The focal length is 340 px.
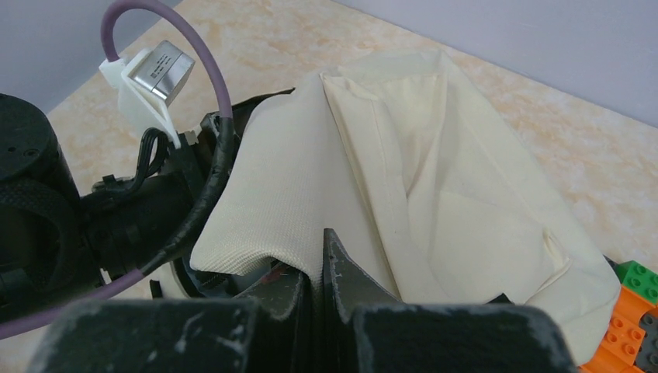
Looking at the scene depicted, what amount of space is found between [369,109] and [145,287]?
0.305m

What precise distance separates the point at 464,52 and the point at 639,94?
0.737ft

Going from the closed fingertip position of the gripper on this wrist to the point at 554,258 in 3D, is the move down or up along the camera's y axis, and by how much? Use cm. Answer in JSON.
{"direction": "down", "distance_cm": 4.3}

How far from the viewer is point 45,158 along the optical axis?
0.128 meters

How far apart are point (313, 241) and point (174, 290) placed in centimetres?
29.2

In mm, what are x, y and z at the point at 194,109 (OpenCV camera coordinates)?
(-188, -111, 466)

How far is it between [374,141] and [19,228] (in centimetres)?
26.9

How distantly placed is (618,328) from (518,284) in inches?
4.19

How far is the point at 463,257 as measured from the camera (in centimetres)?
32.2

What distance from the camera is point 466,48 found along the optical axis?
500mm

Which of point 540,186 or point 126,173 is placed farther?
point 126,173

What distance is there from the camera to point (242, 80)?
0.487 m

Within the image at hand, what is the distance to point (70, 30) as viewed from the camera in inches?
19.59

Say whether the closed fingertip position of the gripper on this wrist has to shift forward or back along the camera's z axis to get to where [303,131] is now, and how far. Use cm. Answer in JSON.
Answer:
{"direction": "forward", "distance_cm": 2.3}

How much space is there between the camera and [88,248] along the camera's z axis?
177 mm

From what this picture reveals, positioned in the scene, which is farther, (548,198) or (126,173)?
(126,173)

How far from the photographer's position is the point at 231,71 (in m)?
0.495

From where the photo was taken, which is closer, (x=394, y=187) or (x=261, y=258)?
(x=261, y=258)

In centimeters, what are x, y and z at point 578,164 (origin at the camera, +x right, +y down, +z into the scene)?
(31.3, -3.1, 41.7)

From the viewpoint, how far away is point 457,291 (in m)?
0.311

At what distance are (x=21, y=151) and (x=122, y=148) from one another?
1.169ft

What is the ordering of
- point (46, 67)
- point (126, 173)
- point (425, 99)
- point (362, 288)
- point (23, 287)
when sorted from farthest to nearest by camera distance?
point (46, 67), point (126, 173), point (425, 99), point (23, 287), point (362, 288)

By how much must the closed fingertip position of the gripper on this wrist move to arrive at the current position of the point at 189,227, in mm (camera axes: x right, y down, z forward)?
(-80, 3, 51)

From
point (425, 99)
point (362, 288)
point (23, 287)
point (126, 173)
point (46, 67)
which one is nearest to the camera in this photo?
point (362, 288)

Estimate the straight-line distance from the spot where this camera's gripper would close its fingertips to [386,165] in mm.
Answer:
196

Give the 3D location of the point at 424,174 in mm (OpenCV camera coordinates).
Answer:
(98, -15, 343)

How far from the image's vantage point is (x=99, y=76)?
49.6cm
